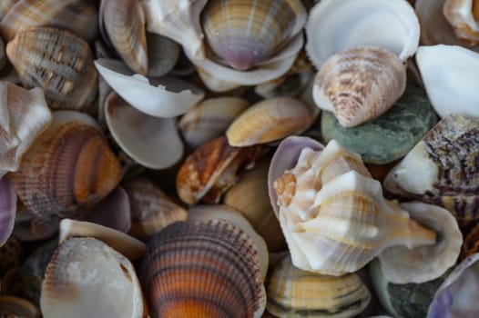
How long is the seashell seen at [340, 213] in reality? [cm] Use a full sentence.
End to end, the seashell seen at [340, 213] spans about 4.4 cm.
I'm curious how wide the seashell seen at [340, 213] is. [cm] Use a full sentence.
The estimated width of the seashell seen at [340, 213] is 3.1 cm.
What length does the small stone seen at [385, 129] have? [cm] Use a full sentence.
Tip to tip, the small stone seen at [385, 129] measures about 3.3 cm.
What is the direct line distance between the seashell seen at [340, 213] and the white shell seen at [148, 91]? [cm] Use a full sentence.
From the seashell seen at [340, 213] to the white shell seen at [148, 91] it is 6.8 cm.
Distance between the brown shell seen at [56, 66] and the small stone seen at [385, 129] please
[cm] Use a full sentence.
As the crow flies, the brown shell seen at [56, 66] to the small stone seen at [385, 129] is 9.7 cm.
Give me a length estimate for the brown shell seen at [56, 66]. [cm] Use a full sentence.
The actual length of the brown shell seen at [56, 66] is close to 2.9 cm.
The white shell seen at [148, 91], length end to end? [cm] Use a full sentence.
The estimate for the length of the white shell seen at [148, 91] is 3.1 cm.
